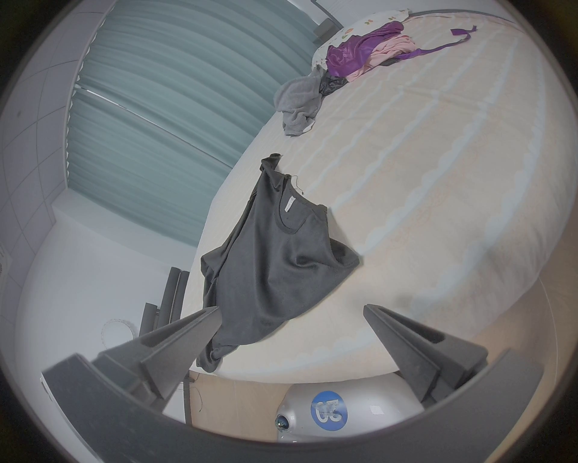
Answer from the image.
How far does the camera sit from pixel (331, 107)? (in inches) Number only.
13.3
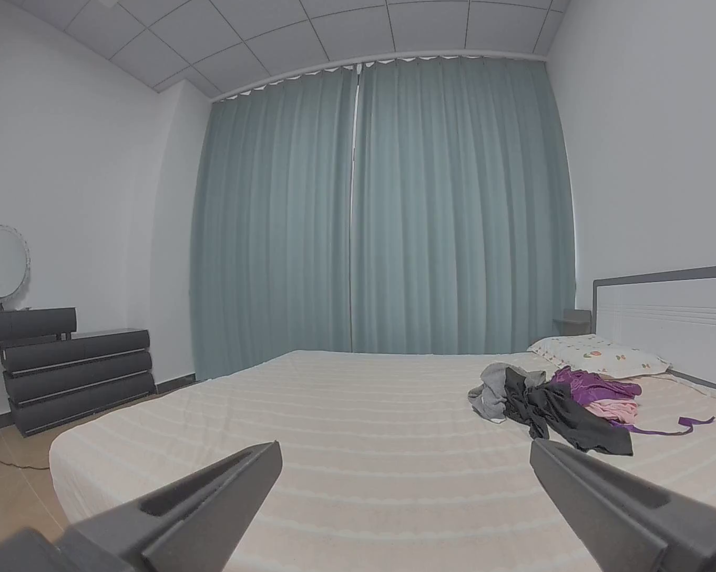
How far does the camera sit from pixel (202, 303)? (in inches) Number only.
95.9
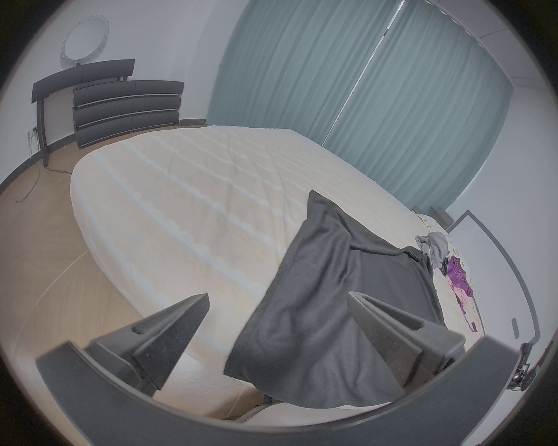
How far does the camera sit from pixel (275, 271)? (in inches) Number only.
7.8
